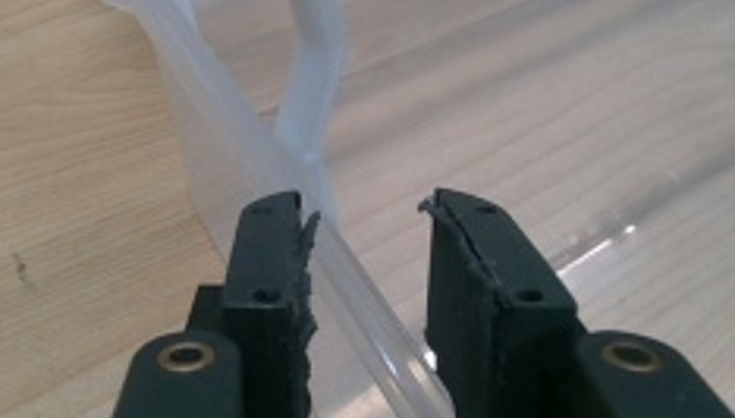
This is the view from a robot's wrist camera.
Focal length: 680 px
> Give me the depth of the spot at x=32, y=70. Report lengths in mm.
Approximately 247 mm
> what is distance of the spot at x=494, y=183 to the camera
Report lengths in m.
Approximately 0.241 m
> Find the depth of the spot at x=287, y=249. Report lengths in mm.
Approximately 87 mm
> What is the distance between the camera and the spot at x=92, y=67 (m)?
Approximately 0.251 m
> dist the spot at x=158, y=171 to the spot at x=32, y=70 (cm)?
Approximately 7.0 cm
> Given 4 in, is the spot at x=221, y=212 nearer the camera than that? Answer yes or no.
No
